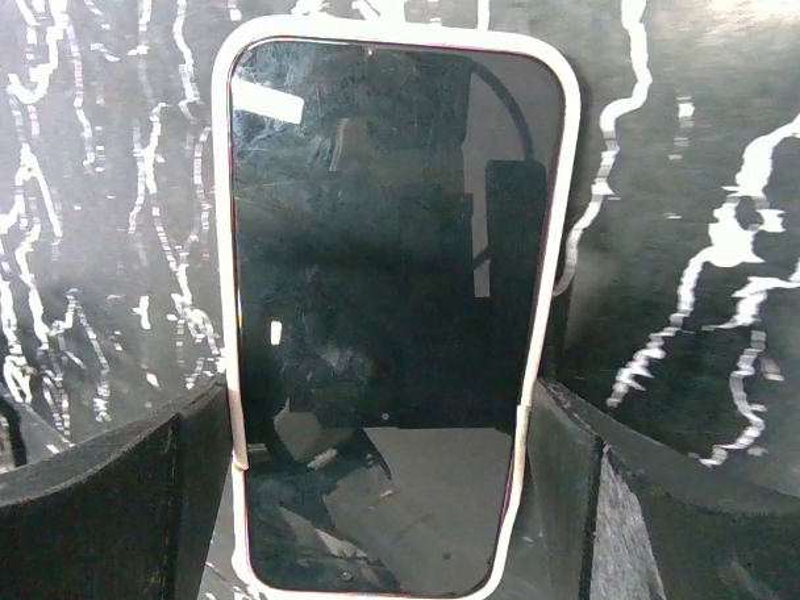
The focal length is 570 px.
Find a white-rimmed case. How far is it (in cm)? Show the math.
Position in the image: (379, 290)
Edge pixels: (222, 307), (549, 318)
Size in pixels = √((549 − 222)² + (318 − 307)²) = 327 px
Physical size ≈ 7.4 cm
Depth = focal length × physical size ÷ size in pixels = 570 × 7.4 ÷ 327 = 12.9 cm
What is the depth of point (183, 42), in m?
0.181
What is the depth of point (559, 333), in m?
0.145
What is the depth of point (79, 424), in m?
0.323
